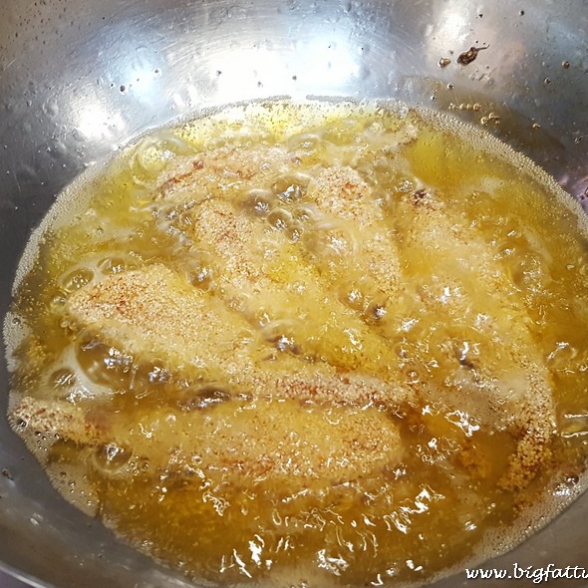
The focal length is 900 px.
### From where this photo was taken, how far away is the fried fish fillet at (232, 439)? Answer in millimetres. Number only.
289

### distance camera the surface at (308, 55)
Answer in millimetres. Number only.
393

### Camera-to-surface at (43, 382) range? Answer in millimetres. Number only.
304

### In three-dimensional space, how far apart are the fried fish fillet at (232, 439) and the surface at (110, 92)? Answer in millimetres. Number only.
165

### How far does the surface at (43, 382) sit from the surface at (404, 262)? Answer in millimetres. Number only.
136

